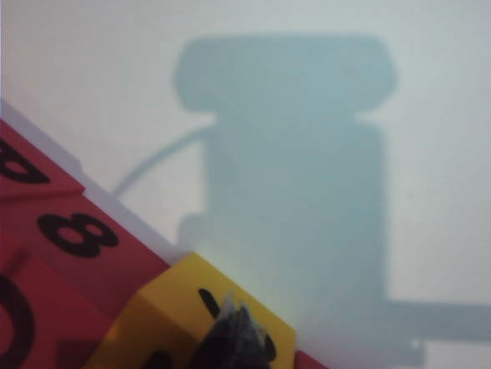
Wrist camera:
Please estimate the fingertips' distance from the block at (28,174). I need it in cm. Just the number.
Answer:
8.5
